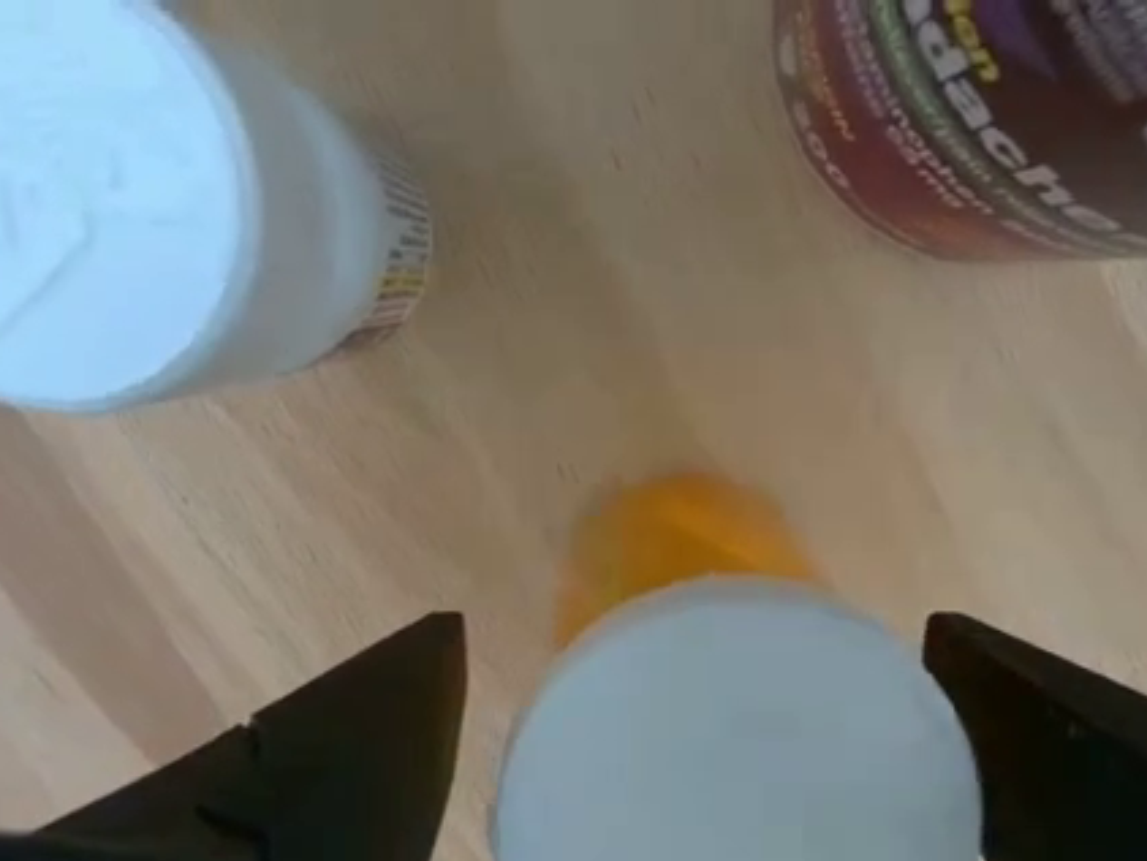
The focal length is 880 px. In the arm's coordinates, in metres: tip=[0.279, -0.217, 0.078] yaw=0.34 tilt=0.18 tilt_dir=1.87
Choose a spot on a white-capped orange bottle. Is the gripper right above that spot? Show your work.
White-capped orange bottle: pixel (727, 789)
Going straight down, the gripper lands at: (704, 644)
Gap right in the picture ≈ -0.002 m
Gap up in the picture ≈ -0.002 m
Picture right, in the arm's axes = (cos(yaw), sin(yaw)) = (cos(0.34), sin(0.34)) = (0.943, 0.333)
Picture up, in the arm's axes = (-sin(yaw), cos(yaw)) = (-0.333, 0.943)
Move = gap right * picture right + gap up * picture up = -0.002 * (0.943, 0.333) + (-0.002) * (-0.333, 0.943) = (-0.001, -0.003) m
Goal = tip + move = (0.279, -0.217) + (-0.001, -0.003) = (0.278, -0.220) m
Length of the move = sqrt((-0.001)^2 + (-0.003)^2) = 0.003 m
Lined up (within 0.02 m)? 0.003 < 0.02, so yes
